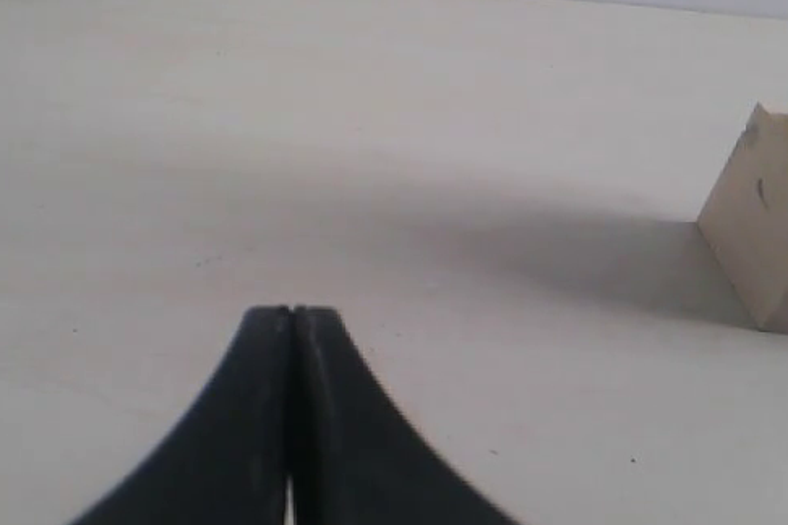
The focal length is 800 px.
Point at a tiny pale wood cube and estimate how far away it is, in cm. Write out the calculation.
Pixel: (756, 217)
Edge pixels: (754, 110), (754, 320)
Apparent span = 320 - 110 = 210 px
Real span ~ 10.3 cm
Depth = focal length * real span / apparent span = 800 * 10.3 / 210 = 39.2 cm
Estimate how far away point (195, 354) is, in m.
0.338
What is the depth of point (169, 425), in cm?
30.9
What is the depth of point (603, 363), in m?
0.356
